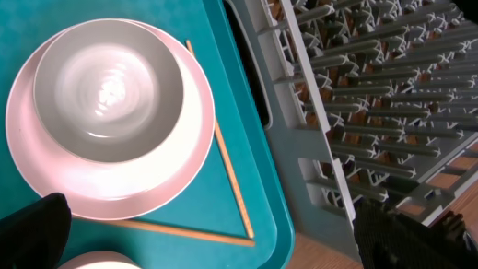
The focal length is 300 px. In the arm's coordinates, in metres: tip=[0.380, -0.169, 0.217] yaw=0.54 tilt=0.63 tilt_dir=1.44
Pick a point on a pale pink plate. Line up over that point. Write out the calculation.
Pale pink plate: pixel (113, 192)
Spot straight below the gripper: (124, 144)
Offset right in the picture ≈ -0.007 m
Offset up in the picture ≈ -0.048 m
Picture right, in the arm's axes = (cos(yaw), sin(yaw)) = (cos(0.54), sin(0.54)) = (0.858, 0.514)
Picture up, in the arm's axes = (-sin(yaw), cos(yaw)) = (-0.514, 0.858)
Move = offset right · picture right + offset up · picture up = -0.007 · (0.858, 0.514) + (-0.048) · (-0.514, 0.858) = (0.019, -0.045) m
New position = tip + move = (0.380, -0.169) + (0.019, -0.045) = (0.399, -0.214) m
Length of the move = √(0.019² + (-0.045)²) = 0.049 m
Already lined up (within 0.02 m)? 0.049 ≥ 0.02, so no
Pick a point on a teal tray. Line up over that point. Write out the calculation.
Teal tray: pixel (1, 0)
Spot straight below the gripper: (124, 144)
Offset right in the picture ≈ -0.103 m
Offset up in the picture ≈ 0.125 m
Picture right, in the arm's axes = (cos(yaw), sin(yaw)) = (cos(0.54), sin(0.54)) = (0.858, 0.514)
Picture up, in the arm's axes = (-sin(yaw), cos(yaw)) = (-0.514, 0.858)
Move = offset right · picture right + offset up · picture up = -0.103 · (0.858, 0.514) + 0.125 · (-0.514, 0.858) = (-0.153, 0.054) m
New position = tip + move = (0.380, -0.169) + (-0.153, 0.054) = (0.227, -0.115) m
Length of the move = √((-0.153)² + 0.054²) = 0.162 m
Already lined up (within 0.02 m)? 0.162 ≥ 0.02, so no
